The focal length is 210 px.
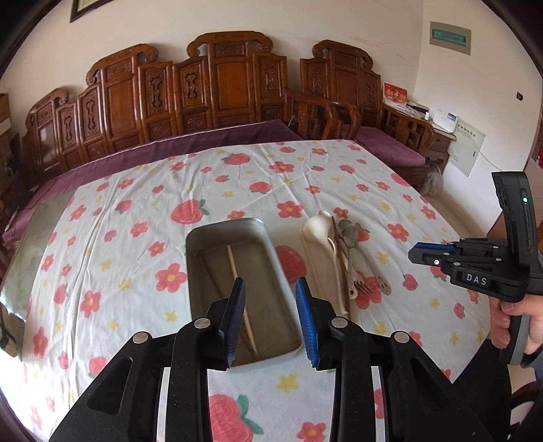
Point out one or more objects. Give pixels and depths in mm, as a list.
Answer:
- white ladle [317, 227]: 347 mm
- cloth [135, 190]: 467 mm
- tin [200, 238]: 314 mm
- fork [361, 287]: 298 mm
- purple cushion [203, 143]: 935 mm
- table [101, 272]: 289 mm

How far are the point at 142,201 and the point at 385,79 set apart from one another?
1.875 metres

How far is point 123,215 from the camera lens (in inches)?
15.68

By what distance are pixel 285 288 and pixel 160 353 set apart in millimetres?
211

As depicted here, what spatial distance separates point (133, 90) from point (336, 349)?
143.2 cm

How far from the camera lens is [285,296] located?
28.2cm

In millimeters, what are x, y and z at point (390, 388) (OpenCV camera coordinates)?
(42, 55, 49)

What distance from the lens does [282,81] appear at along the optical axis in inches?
41.78

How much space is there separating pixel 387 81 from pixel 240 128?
1.318 metres

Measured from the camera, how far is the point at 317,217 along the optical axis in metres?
0.360

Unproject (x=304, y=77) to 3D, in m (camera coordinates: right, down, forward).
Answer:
(0.218, -1.004, 1.077)

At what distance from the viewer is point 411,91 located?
1.286 m

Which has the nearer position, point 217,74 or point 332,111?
point 332,111

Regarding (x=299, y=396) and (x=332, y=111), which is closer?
(x=299, y=396)

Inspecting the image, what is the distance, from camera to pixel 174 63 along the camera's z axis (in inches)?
32.61

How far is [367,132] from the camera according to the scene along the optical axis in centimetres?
115.5

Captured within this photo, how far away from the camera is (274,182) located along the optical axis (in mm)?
491

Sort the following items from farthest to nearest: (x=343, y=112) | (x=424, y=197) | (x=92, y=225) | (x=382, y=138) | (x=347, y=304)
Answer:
(x=424, y=197) → (x=382, y=138) → (x=343, y=112) → (x=92, y=225) → (x=347, y=304)
